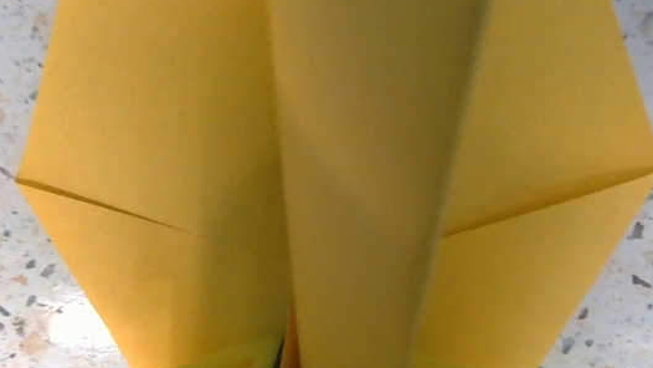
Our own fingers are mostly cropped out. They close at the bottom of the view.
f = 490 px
jaws-to-paper plane seen at (183, 126) translation:
left: 2.3cm, then up: 4.4cm, then forward: 1.1cm
